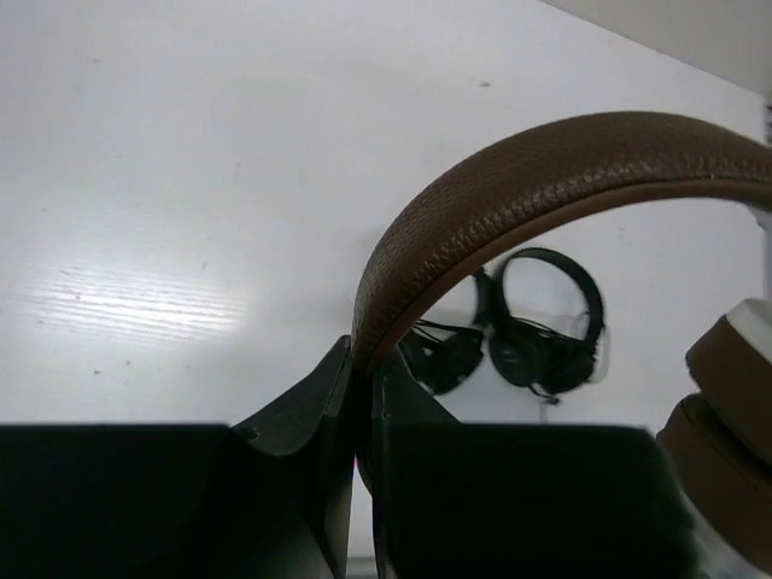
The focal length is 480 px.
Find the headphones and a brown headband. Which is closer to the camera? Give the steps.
Headphones: pixel (532, 355), depth ≈ 49.6 cm
Brown headband: pixel (569, 169), depth ≈ 8.9 cm
Depths: 8.9 < 49.6
Answer: brown headband
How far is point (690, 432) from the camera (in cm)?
16.3
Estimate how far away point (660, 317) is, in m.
0.65
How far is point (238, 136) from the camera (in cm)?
47.3
